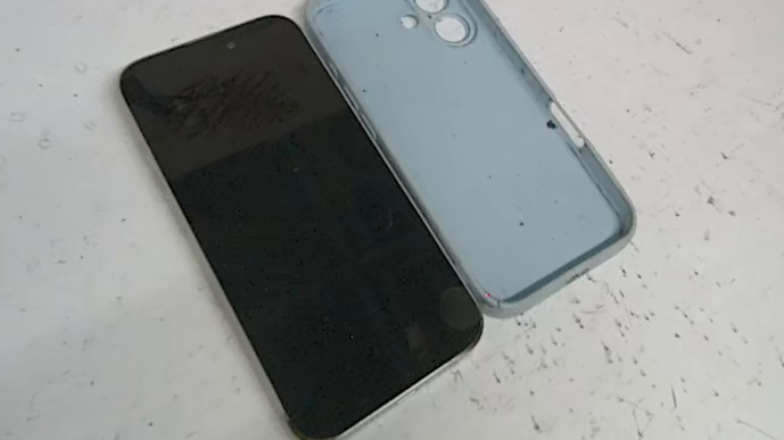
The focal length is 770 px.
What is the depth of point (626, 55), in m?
0.359
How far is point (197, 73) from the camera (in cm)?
28.6
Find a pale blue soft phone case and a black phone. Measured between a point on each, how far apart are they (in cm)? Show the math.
Pale blue soft phone case: at (526, 208), depth ≈ 29.6 cm
Black phone: at (344, 289), depth ≈ 25.6 cm
Difference in the image plane ≈ 6.5 cm
Depth difference = 29.6 - 25.6 = 4.0 cm
Straight-line distance = sqrt(difference in the image plane^2 + depth difference^2) = sqrt(6.5^2 + 4.0^2) = 7.6 cm
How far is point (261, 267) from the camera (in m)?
0.252
